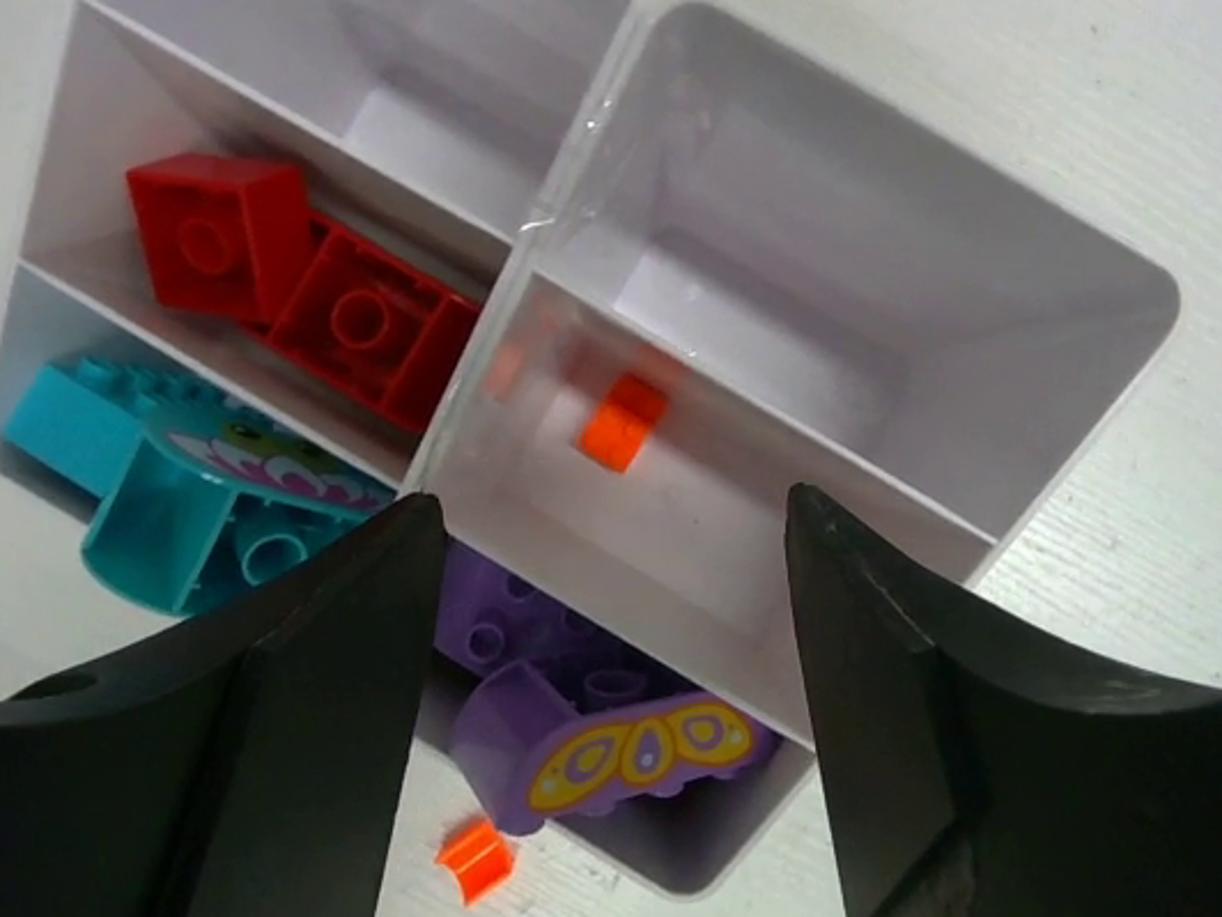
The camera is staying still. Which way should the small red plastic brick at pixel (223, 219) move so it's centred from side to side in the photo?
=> Right.
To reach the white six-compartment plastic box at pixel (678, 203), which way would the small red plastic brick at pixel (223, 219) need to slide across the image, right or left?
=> Right.
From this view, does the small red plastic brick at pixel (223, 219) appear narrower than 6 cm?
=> Yep.
